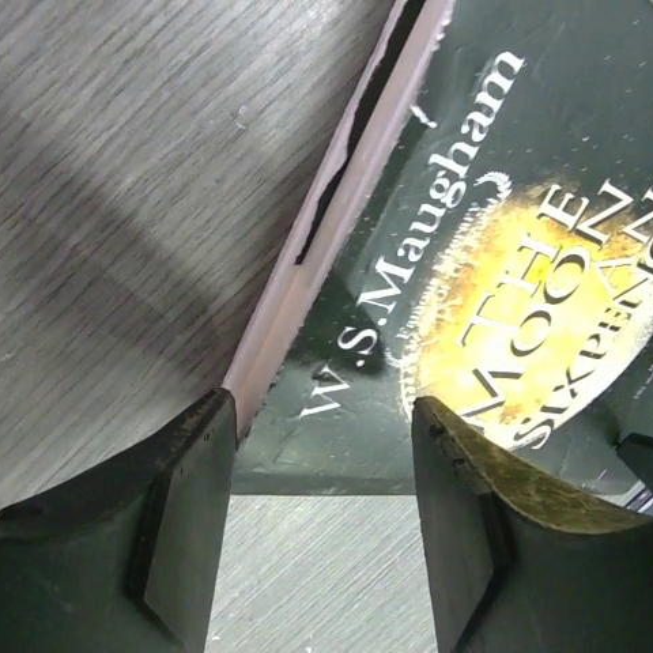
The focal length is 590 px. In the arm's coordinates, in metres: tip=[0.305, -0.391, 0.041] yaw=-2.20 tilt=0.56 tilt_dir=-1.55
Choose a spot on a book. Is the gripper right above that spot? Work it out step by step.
Book: at (517, 274)
Where the gripper would land: (321, 400)
Error right in the picture ≈ 0.056 m
Error up in the picture ≈ 0.025 m
Picture right, in the arm's axes = (cos(yaw), sin(yaw)) = (cos(-2.20), sin(-2.20)) = (-0.589, -0.808)
Picture up, in the arm's axes = (-sin(yaw), cos(yaw)) = (0.808, -0.589)
Move = error right × picture right + error up × picture up = 0.056 × (-0.589, -0.808) + 0.025 × (0.808, -0.589) = (-0.013, -0.060) m
Target = tip + move = (0.305, -0.391) + (-0.013, -0.060) = (0.292, -0.451) m
Distance to move = √((-0.013)² + (-0.060)²) = 0.061 m
Lined up (within 0.02 m)? 0.061 ≥ 0.02, so no
